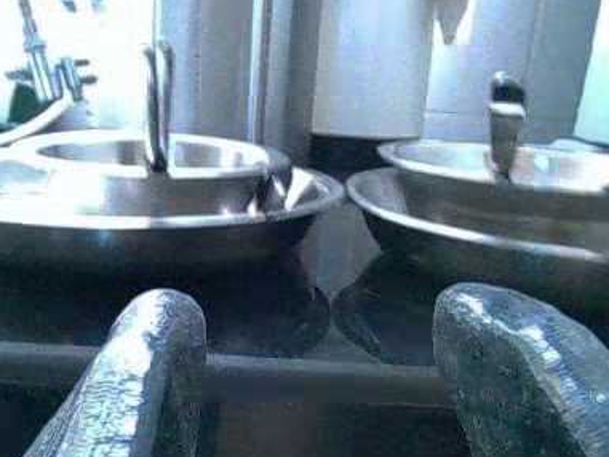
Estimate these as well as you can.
Estimate the distance from the camera to the plates located at (127, 203). Give it in cm. Round it. Just the number. 25
